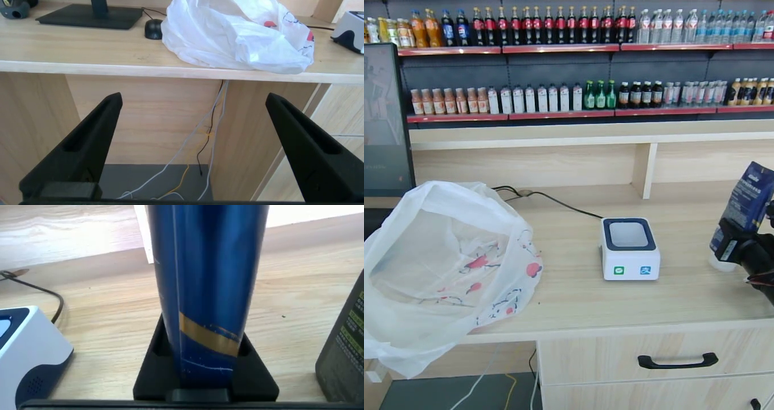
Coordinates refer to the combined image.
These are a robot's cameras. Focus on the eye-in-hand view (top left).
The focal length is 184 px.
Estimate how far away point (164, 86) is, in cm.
85.4
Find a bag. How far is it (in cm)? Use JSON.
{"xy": [239, 34], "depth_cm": 21.3}
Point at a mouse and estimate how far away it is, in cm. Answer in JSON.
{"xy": [152, 28], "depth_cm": 41.4}
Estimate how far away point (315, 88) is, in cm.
36.7
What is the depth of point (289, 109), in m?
0.113
